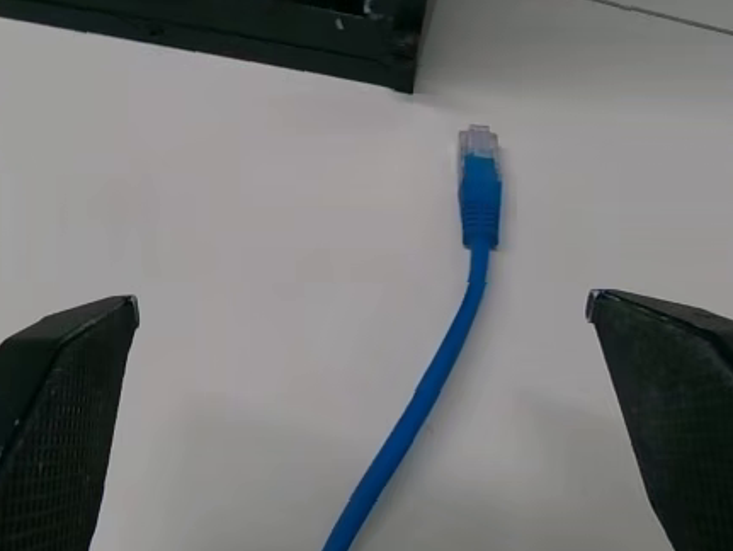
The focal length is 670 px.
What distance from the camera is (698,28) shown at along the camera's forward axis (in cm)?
24.9

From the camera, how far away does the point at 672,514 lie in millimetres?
86

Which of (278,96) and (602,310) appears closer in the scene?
(602,310)

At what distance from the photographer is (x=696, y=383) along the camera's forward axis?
0.080 metres

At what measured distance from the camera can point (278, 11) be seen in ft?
0.695

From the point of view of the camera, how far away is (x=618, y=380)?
0.328ft

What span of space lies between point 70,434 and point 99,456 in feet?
0.039

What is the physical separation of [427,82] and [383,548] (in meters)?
0.154

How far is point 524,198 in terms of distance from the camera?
0.202 m

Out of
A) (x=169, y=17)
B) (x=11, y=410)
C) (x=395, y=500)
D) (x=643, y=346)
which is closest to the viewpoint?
(x=11, y=410)

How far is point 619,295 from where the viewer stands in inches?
3.99

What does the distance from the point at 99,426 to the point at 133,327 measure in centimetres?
2.1

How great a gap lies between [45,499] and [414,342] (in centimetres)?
11.4

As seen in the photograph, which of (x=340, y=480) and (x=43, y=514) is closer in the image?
(x=43, y=514)

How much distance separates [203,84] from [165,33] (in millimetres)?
24

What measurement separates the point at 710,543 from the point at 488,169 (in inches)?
5.06

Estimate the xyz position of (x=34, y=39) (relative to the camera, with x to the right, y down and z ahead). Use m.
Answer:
(-0.122, -0.087, 0.234)

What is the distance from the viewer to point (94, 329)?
82 mm

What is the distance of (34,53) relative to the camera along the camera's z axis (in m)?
0.230

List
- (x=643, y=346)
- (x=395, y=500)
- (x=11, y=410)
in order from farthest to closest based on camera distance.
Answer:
(x=395, y=500), (x=643, y=346), (x=11, y=410)

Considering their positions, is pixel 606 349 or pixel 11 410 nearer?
pixel 11 410

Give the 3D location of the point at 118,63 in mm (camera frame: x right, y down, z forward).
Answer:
(-89, -76, 231)

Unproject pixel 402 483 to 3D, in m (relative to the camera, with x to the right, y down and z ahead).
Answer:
(0.007, 0.044, 0.146)
